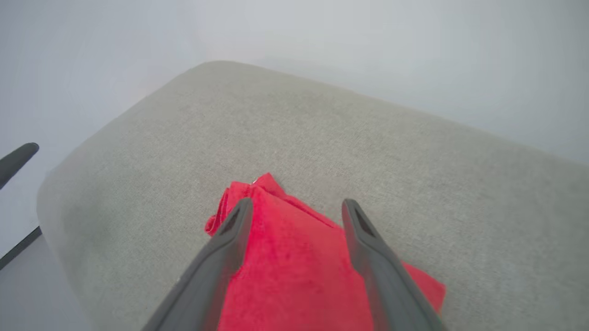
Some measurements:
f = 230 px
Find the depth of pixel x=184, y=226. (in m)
Roughly 0.282m.
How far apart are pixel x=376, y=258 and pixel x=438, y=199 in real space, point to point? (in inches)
Straight line: 8.3in.
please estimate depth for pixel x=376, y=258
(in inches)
2.9in, roughly.
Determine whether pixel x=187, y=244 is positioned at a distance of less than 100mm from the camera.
no
